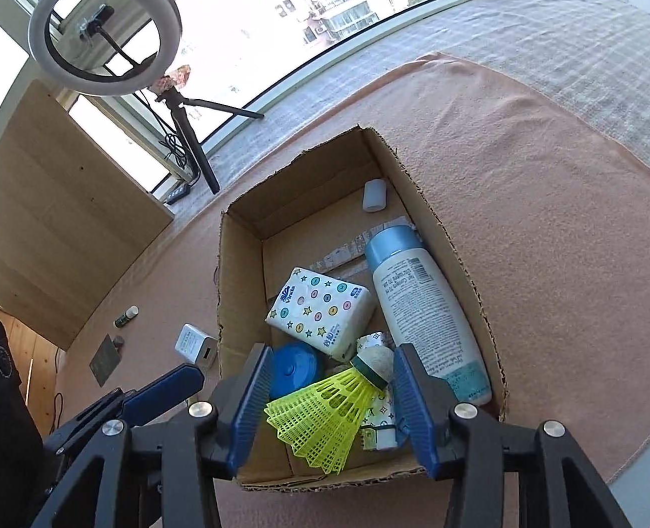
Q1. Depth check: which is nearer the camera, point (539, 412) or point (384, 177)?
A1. Point (539, 412)

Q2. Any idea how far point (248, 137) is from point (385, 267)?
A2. 44.0 centimetres

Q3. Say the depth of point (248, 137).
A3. 53.2 centimetres

